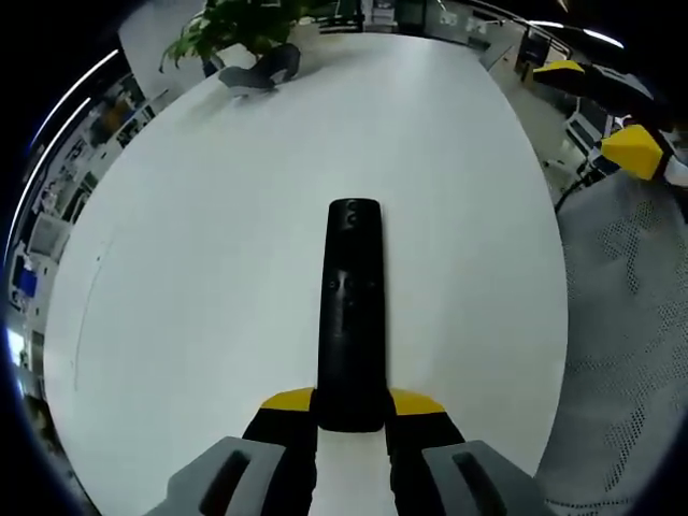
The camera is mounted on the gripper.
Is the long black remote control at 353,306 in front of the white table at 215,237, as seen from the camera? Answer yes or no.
Yes
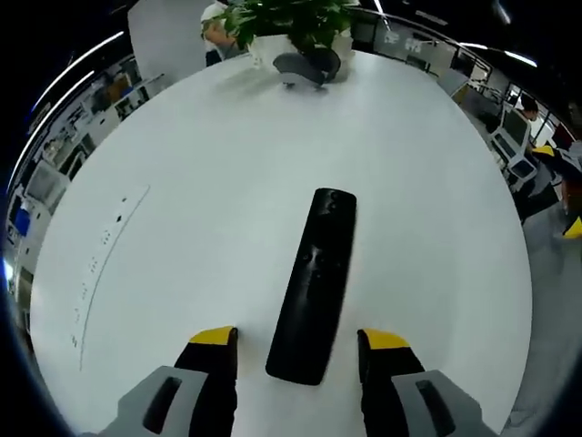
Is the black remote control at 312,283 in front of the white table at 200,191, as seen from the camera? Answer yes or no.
Yes
